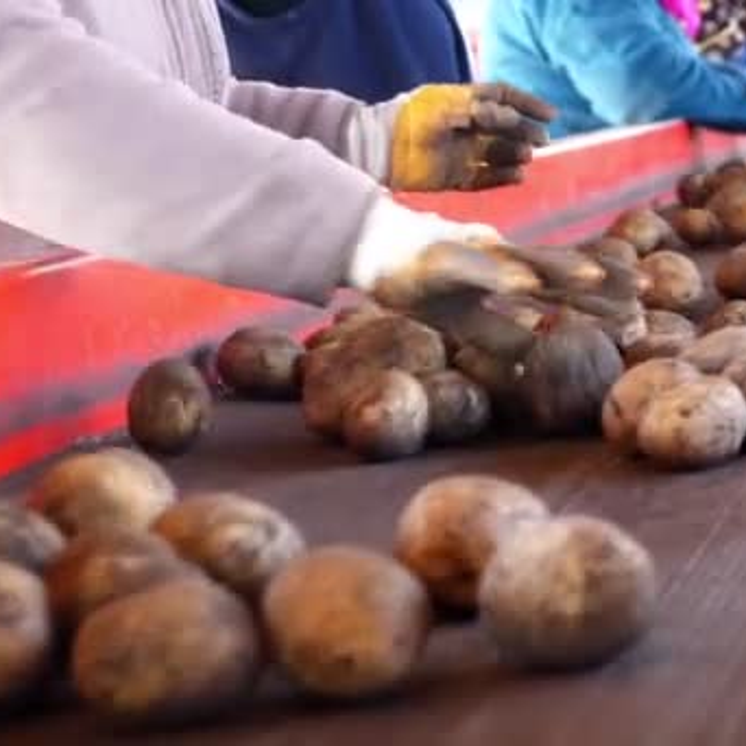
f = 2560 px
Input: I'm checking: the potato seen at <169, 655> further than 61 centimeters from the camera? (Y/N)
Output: Y.
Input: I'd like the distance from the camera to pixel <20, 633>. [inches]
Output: That's 46.5 inches.
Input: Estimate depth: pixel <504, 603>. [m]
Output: It's 1.200 meters away.
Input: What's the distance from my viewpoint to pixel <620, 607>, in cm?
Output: It's roughly 119.6 centimeters from the lens.
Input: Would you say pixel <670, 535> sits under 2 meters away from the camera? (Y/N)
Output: Y.
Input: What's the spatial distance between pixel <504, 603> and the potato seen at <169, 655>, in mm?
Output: It comes to 158 millimeters.
